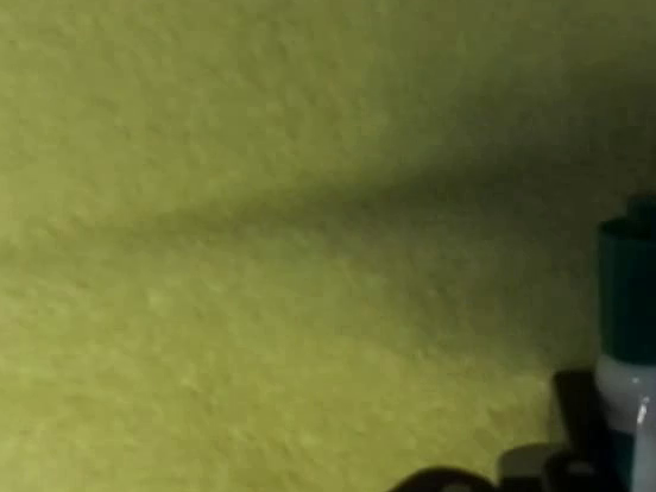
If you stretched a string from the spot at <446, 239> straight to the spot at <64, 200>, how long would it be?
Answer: About 2.9 inches.
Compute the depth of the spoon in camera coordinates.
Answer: I can't find the spoon in this picture.
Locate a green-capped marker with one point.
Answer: <649, 294>
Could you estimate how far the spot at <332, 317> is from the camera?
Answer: About 6.9 inches.
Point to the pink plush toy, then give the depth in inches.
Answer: This photo doesn't show any pink plush toy.
